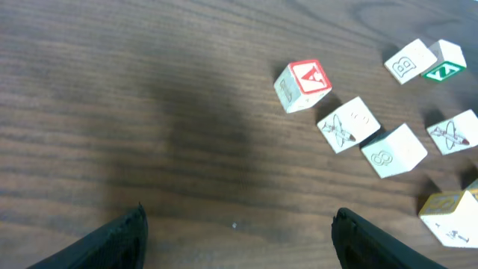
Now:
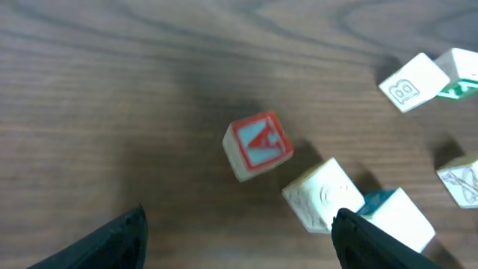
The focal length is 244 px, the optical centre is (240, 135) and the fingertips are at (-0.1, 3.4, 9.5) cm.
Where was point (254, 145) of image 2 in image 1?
[305, 78]
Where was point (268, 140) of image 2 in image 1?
[314, 77]
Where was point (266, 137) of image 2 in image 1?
[313, 75]
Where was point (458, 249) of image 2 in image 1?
[440, 182]
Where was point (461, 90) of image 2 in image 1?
[445, 71]
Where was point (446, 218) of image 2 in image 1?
[432, 162]
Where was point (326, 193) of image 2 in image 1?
[355, 116]
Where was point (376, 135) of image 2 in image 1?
[383, 97]
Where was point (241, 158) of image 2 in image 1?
[297, 85]
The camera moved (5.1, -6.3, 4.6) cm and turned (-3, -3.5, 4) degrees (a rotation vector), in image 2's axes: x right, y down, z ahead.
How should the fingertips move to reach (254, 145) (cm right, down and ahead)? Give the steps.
Same point in image 1: (305, 78)
Lens distortion: small
Corrected for the turn = (305, 78) rotated by (3, 3.5, -4) degrees = (318, 58)
Shift in y = 58 - 145 = -87 px
Pixels from centre = 58 - 135 = -77 px
Depth = (focal length * move down - pixels from centre * move ahead) / shift = (244 * (-6.3) - (-77) * 4.6) / (-87) = (-1537.2 - (-354.2)) / (-87) = -1183 / (-87) = 13.6 cm
Right of the camera = (x - centre x) * depth / focal length = (254 - 240) * 13.6 / 244 = 0.8 cm
Down from the camera = (y - centre y) * depth / focal length = (145 - 135) * 13.6 / 244 = 0.6 cm
From the fingertips = (right, down, depth) - fingertips = (0.8, 0.6, 13.6) - (-0.1, 3.4, 9.5) = (0.9, -2.8, 4.1) cm
Between the fingers? no
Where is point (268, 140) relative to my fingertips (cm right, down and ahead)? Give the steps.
Same point in image 1: (314, 77)
Lens distortion: small
Corrected for the turn = (314, 77) rotated by (3, 3.5, -4) degrees = (327, 56)
Shift in y = 56 - 140 = -84 px
Pixels from centre = 56 - 135 = -79 px
Depth = (focal length * move down - pixels from centre * move ahead) / shift = (244 * (-6.3) - (-79) * 4.6) / (-84) = (-1537.2 - (-363.4)) / (-84) = -1173.8 / (-84) = 14.0 cm
Right of the camera = (x - centre x) * depth / focal length = (268 - 240) * 14.0 / 244 = 1.6 cm
Down from the camera = (y - centre y) * depth / focal length = (140 - 135) * 14.0 / 244 = 0.3 cm
From the fingertips = (right, down, depth) - fingertips = (1.6, 0.3, 14.0) - (-0.1, 3.4, 9.5) = (1.7, -3.1, 4.5) cm
Between the fingers? no
